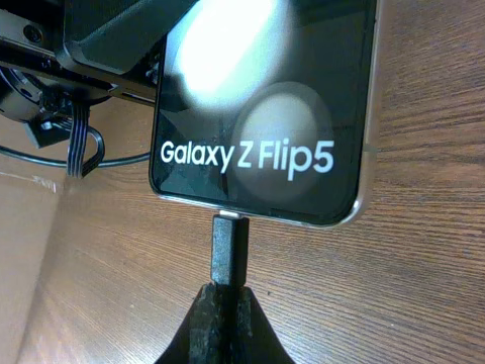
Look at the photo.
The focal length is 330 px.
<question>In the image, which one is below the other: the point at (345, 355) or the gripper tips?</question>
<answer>The point at (345, 355).</answer>
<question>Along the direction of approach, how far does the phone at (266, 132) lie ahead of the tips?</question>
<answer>Approx. 1.1 cm.</answer>
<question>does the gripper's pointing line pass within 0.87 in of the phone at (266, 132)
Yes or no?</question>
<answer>no</answer>
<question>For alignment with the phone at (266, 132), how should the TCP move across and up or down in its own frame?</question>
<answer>0.9 cm right, 4.7 cm up.</answer>
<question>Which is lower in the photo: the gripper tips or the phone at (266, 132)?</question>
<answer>The gripper tips.</answer>
